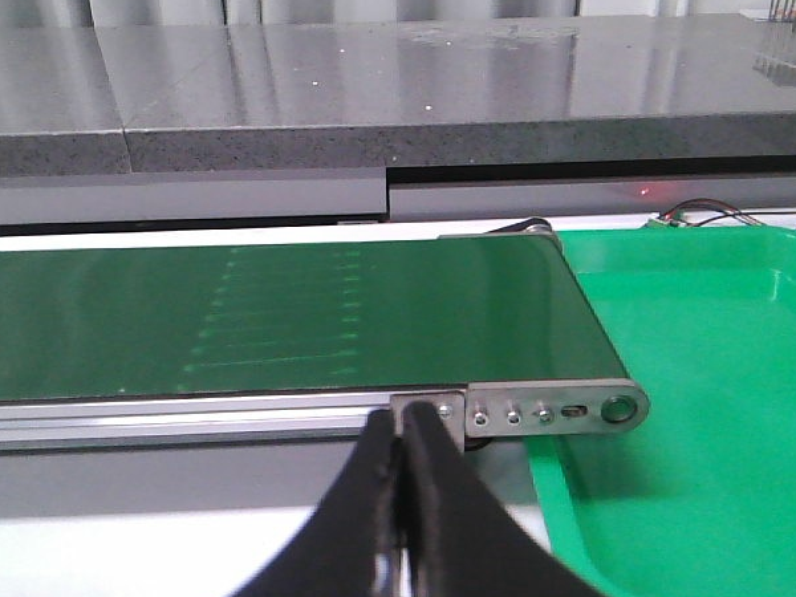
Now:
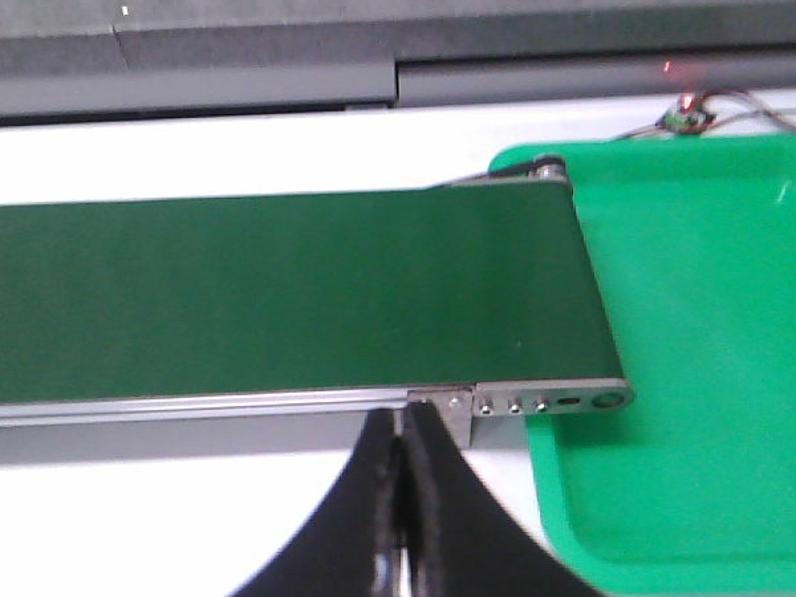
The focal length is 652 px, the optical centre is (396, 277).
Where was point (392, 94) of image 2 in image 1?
[382, 210]
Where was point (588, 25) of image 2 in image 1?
[565, 137]
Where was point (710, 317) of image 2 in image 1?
[723, 376]
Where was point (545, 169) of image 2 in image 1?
[532, 227]
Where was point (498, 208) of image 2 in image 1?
[487, 253]
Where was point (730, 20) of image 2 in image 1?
[697, 134]
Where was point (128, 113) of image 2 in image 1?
[125, 222]
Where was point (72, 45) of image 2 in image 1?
[81, 146]
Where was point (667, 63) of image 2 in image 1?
[644, 187]
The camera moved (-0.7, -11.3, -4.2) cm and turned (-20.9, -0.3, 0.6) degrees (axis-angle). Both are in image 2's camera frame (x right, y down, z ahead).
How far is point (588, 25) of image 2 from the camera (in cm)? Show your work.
Match in image 1: (565, 137)
Lens distortion: small
Corrected for the turn = (565, 137) rotated by (20.9, 0.3, -0.6) degrees = (594, -149)
Parallax in y = -149 - 25 = -174 px
Pixels from centre = -149 - 277 = -426 px
Depth = (focal length · move down - pixels from centre · move ahead) / parallax = (652 · (-11.3) - (-426) · (-4.2)) / (-174) = (-7367.6 - 1789.2) / (-174) = -9156.8 / (-174) = 52.6 cm
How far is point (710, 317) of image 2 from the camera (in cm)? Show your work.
Match in image 1: (723, 376)
Lens distortion: small
Corrected for the turn = (723, 376) rotated by (20.9, 0.3, -0.6) degrees = (731, 132)
Parallax in y = 132 - 317 = -185 px
Pixels from centre = 132 - 277 = -145 px
Depth = (focal length · move down - pixels from centre · move ahead) / parallax = (652 · (-11.3) - (-145) · (-4.2)) / (-185) = (-7367.6 - 609) / (-185) = -7976.6 / (-185) = 43.1 cm
